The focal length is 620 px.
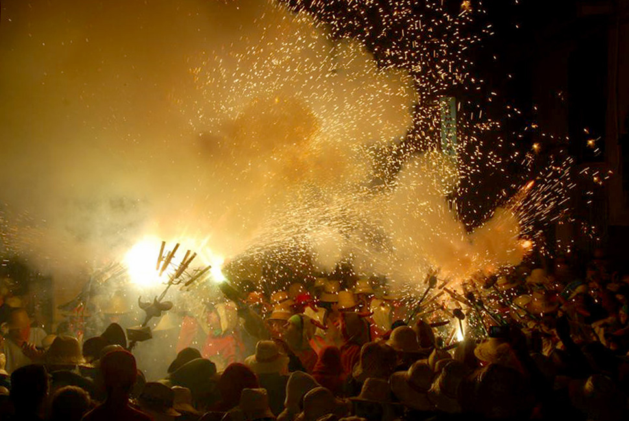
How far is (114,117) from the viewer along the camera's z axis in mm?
7551

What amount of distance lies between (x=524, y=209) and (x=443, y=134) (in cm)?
284

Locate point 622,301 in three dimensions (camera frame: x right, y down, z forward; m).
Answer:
(3.06, 0.90, 6.21)

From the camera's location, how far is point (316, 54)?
768cm

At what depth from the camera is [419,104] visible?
9695mm

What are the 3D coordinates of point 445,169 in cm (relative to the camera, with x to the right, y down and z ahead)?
(227, -71, 1086)

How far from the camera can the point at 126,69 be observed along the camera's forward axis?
7438 mm

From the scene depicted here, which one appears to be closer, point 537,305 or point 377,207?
point 537,305

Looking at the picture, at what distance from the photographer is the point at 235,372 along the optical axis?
3680mm

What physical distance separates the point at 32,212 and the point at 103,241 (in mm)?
889

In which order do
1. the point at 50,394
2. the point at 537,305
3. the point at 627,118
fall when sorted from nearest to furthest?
the point at 50,394, the point at 537,305, the point at 627,118

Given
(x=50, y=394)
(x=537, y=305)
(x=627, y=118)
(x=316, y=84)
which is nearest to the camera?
(x=50, y=394)

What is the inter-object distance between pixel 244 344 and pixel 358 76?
369cm

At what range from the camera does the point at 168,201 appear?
311 inches

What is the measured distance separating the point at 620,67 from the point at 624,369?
892cm

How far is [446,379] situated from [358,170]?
5.86 meters

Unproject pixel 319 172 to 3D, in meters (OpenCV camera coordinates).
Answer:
(0.07, -0.50, 8.36)

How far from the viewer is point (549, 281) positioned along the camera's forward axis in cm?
811

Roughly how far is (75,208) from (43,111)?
1.22 meters

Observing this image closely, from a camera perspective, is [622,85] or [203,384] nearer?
[203,384]

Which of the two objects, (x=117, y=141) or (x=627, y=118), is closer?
(x=117, y=141)

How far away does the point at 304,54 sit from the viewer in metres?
7.68

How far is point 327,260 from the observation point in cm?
947
